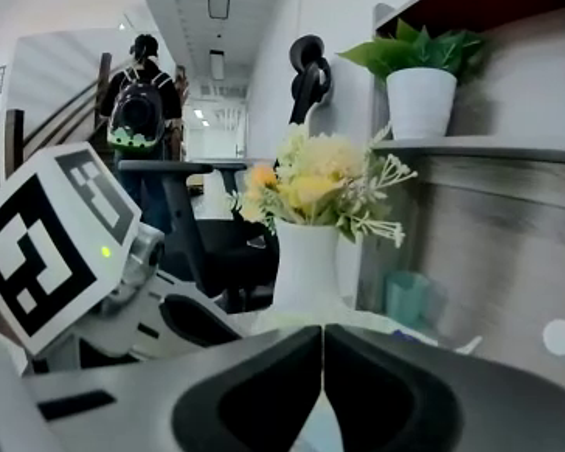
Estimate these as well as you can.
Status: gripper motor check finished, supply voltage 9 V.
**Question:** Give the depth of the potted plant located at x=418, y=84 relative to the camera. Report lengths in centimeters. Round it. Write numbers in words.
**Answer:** Twenty-four centimetres.

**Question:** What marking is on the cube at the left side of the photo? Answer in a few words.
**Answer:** Black and white square marker patterns

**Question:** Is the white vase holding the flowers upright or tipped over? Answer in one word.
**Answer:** Upright

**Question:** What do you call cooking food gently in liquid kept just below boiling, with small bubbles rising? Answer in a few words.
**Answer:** Simmering

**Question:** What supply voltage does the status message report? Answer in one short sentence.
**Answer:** The supply voltage is reported as 9 V.

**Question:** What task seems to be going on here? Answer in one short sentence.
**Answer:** The gripper seems to be working around a table with a vase of flowers on it.

